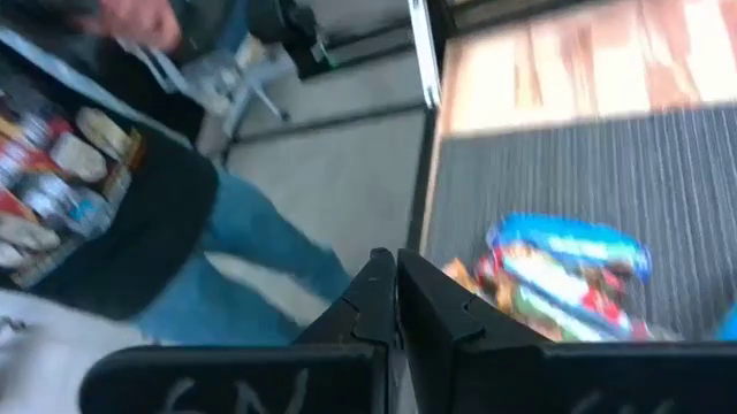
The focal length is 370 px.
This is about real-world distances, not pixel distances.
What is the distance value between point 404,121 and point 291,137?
686 millimetres

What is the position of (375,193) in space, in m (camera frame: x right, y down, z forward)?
(0.042, -0.046, 1.587)

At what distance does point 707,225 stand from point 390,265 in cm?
36.0

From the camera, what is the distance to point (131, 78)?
2.041 meters

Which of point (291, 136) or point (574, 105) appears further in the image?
point (291, 136)

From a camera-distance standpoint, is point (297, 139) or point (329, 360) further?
point (297, 139)

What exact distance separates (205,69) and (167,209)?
1.527 m

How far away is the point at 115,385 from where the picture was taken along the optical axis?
0.034m

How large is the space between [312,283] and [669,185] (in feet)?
3.136

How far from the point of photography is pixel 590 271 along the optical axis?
31.9cm

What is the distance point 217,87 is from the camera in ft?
8.084

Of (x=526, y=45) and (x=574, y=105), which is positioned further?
(x=526, y=45)

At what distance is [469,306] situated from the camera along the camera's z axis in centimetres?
7.1

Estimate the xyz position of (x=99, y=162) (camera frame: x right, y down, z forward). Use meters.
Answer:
(-0.380, -0.060, 0.531)

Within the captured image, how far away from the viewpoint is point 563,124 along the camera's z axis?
41.8 cm

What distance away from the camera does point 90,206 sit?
20.64 inches

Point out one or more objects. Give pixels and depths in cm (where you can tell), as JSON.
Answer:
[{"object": "bars", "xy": [565, 276], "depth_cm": 31.7}, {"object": "person", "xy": [151, 173]}]

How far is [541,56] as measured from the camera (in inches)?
18.62
